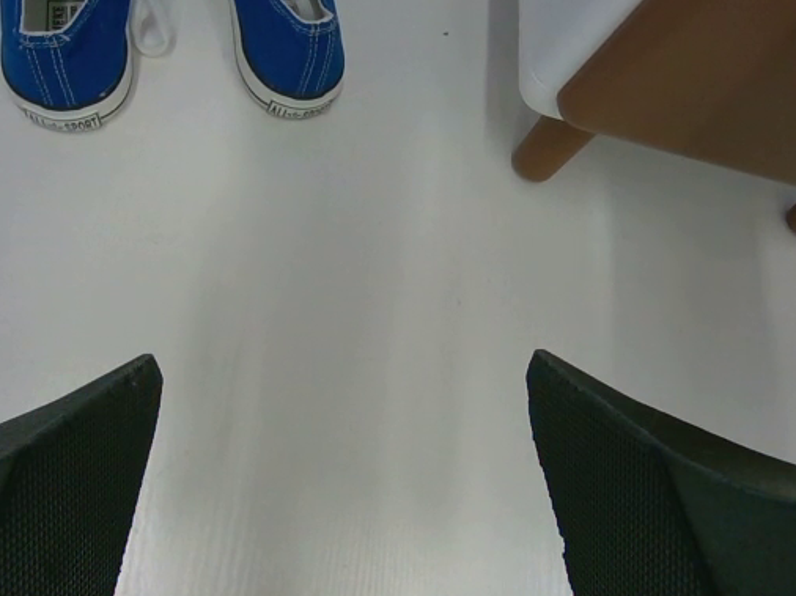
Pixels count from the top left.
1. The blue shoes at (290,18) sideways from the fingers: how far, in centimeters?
Left by 2.7 cm.
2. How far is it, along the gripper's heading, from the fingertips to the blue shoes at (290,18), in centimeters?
Around 23.8 cm.
